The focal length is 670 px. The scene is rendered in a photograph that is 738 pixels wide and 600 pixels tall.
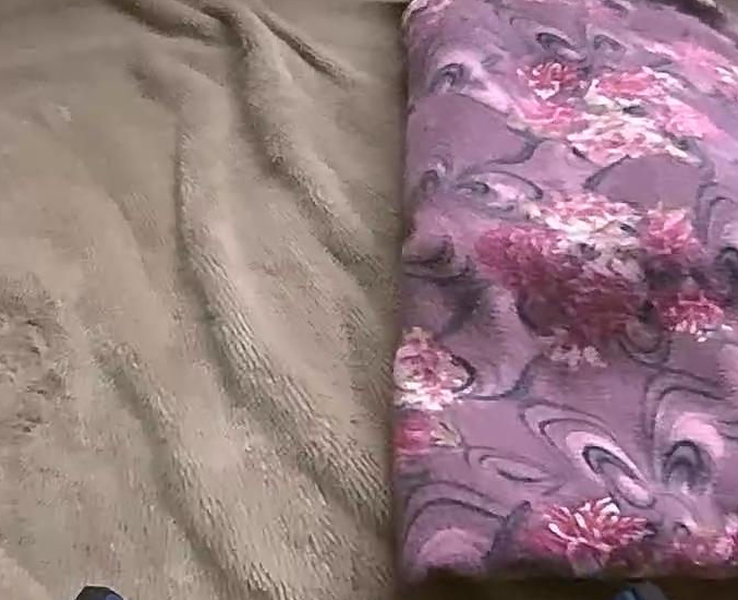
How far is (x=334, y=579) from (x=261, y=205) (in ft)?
0.491

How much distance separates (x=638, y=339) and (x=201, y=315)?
5.61 inches

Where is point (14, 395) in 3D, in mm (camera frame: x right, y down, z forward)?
(-124, 29, 207)

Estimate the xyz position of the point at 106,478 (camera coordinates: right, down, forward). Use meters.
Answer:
(-0.081, 0.052, 0.188)

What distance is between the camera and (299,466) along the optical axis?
188 millimetres

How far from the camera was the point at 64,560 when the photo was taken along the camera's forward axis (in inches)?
6.67

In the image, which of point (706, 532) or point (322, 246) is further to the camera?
point (322, 246)

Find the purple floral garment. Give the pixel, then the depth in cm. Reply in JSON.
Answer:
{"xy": [643, 286], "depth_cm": 18.1}

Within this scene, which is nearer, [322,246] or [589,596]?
[589,596]

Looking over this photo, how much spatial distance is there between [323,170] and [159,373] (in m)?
0.109

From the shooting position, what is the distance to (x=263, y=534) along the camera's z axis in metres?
0.175

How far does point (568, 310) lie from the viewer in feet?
0.599

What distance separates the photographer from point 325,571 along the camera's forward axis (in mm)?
167

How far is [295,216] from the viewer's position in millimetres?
254

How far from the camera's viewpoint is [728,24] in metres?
0.286

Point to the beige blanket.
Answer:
(22, 308)

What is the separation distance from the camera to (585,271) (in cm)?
18.2

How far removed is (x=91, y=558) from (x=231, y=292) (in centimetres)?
10.2
